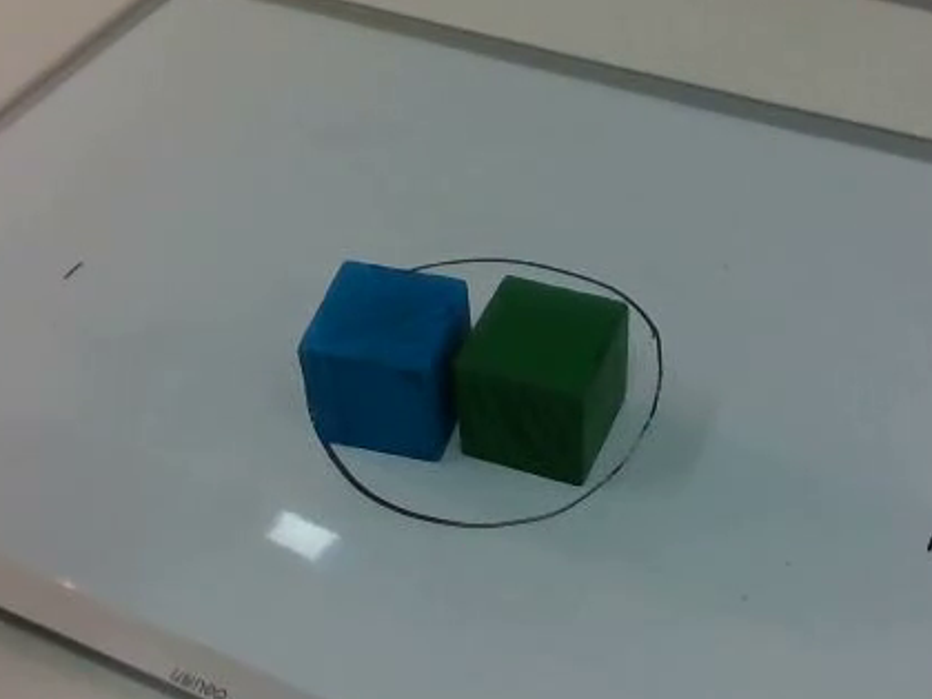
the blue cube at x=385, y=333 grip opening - 5cm
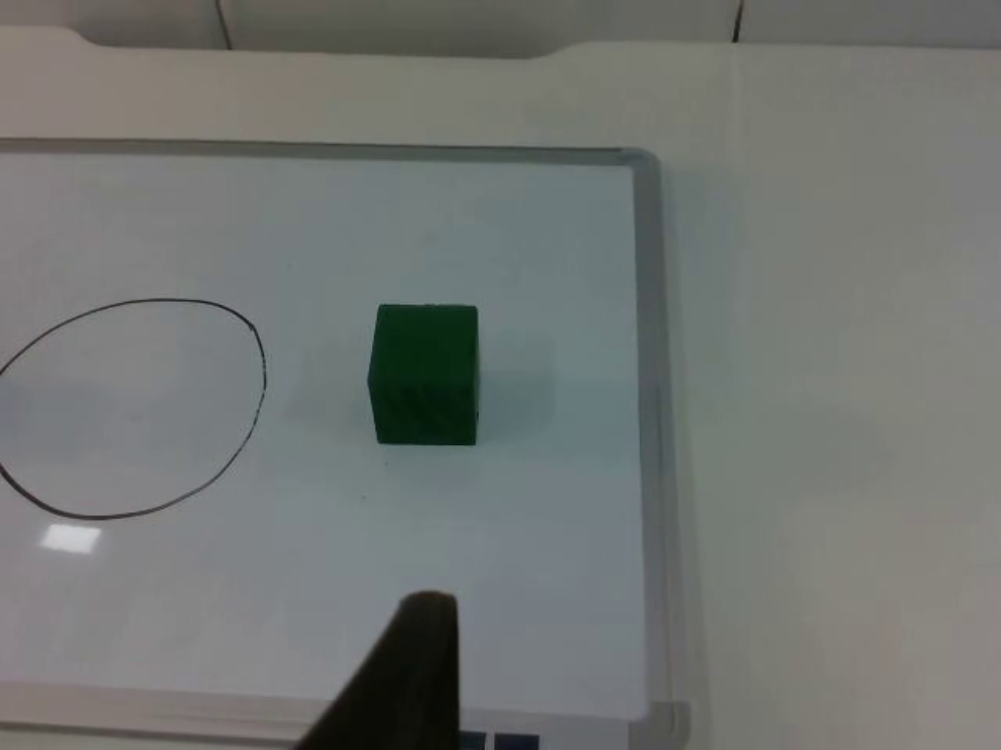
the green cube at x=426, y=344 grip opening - 5cm
